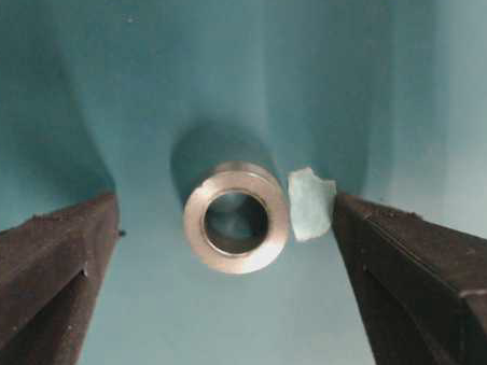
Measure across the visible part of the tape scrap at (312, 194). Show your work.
Physical size ~ 1.8 cm
Edges: (309, 167), (317, 237)
Size in the image = sqrt((317 - 309)**2 + (237 - 167)**2) = 70 px
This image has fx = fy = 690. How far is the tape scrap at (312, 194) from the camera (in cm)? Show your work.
Depth = focal length * physical size / size in the image = 690 * 1.8 / 70 = 17.7 cm
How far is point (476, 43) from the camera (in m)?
0.154
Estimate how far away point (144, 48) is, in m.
0.155
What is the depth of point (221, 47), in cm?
15.5
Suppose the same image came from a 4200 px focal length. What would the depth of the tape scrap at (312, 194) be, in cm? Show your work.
Depth = focal length * physical size / size in the image = 4200 * 1.8 / 70 = 108.0 cm
